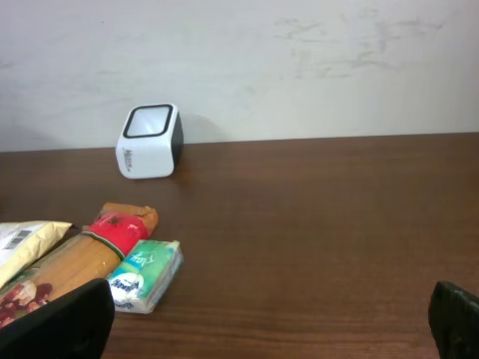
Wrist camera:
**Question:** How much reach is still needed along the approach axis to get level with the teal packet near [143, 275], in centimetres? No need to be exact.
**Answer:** About 17 centimetres.

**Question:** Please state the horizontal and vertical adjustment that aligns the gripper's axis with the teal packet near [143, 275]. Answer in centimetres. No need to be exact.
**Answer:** 12 centimetres to the left and 14 centimetres down.

